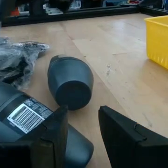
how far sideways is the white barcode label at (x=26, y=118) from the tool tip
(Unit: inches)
Left 1.5 inches
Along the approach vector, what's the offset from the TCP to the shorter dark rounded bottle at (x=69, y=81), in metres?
0.022 metres
